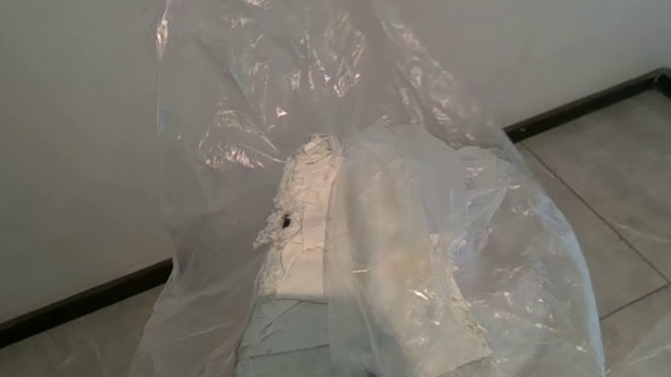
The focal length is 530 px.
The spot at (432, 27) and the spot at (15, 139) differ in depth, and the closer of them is the spot at (15, 139).
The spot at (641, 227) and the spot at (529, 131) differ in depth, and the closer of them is the spot at (641, 227).
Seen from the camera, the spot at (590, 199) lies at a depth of 1.00 m.
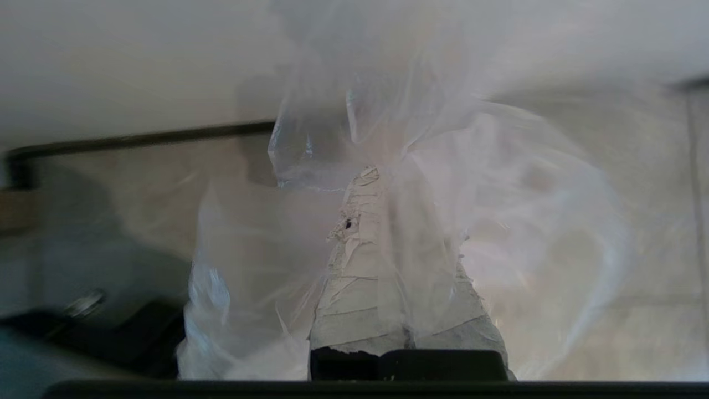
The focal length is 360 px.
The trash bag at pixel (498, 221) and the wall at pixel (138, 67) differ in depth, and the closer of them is the wall.
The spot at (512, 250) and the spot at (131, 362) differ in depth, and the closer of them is the spot at (131, 362).
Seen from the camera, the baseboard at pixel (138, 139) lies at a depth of 0.66 m.
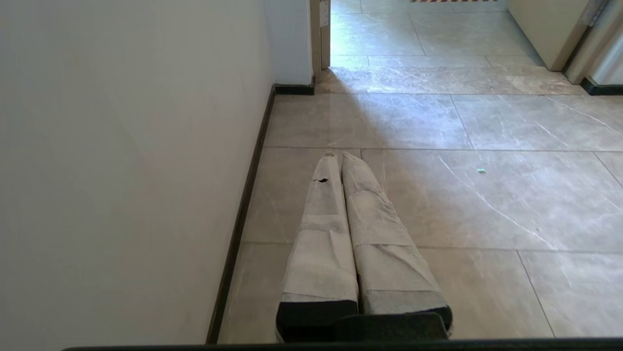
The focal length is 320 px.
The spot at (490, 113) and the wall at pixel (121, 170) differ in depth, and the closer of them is the wall at pixel (121, 170).
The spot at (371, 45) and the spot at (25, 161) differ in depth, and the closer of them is the spot at (25, 161).
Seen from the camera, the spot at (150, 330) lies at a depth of 0.48 m.
